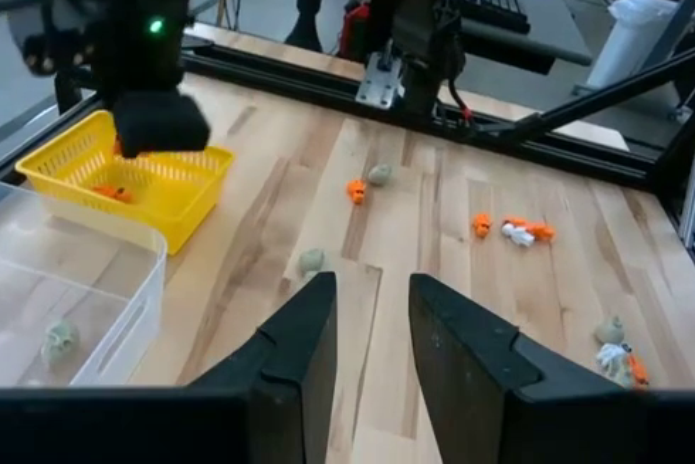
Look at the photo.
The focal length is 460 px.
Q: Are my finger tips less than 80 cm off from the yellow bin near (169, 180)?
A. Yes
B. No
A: A
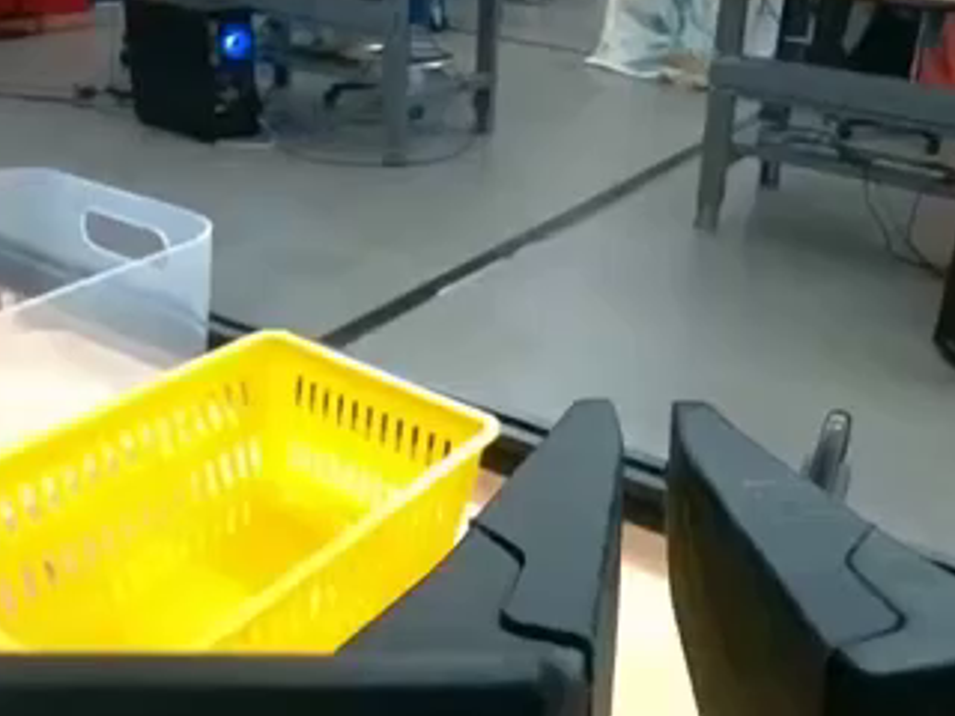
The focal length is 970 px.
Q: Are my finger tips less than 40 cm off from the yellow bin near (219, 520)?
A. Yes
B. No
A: A
